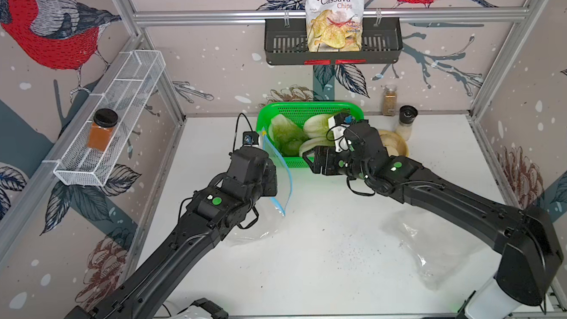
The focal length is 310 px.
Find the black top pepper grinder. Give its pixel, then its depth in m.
(407, 113), 1.077 m
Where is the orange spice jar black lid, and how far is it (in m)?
(105, 120), 0.673 m
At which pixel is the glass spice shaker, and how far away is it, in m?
(390, 93), 1.204 m
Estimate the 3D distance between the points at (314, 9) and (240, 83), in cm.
43.5
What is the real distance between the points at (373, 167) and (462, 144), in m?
0.706
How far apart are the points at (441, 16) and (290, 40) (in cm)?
46.5
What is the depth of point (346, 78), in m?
1.186
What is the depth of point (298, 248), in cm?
88.9
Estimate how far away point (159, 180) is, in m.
1.103
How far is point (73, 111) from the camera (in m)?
0.733
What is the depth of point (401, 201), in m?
0.590
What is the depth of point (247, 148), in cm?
60.3
